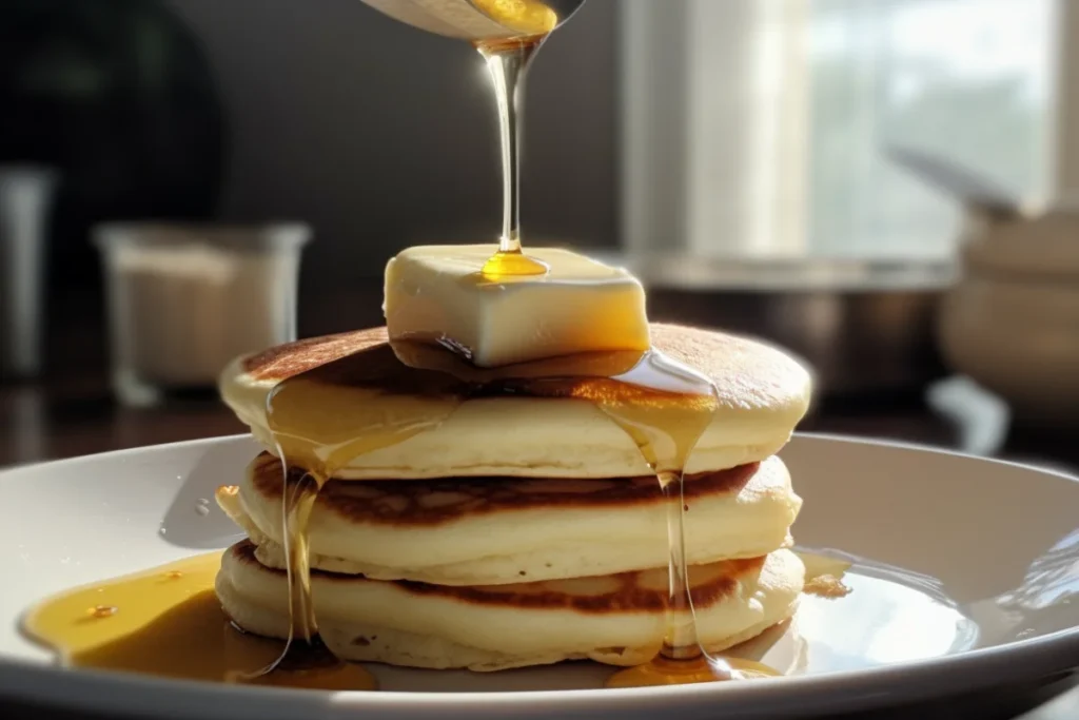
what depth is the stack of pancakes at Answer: 35.0 cm
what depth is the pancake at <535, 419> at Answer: 34.1 cm
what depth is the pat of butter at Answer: 34.9 cm
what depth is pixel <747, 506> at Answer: 37.0 cm
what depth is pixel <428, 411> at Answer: 33.4 cm
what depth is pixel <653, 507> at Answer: 35.6 cm
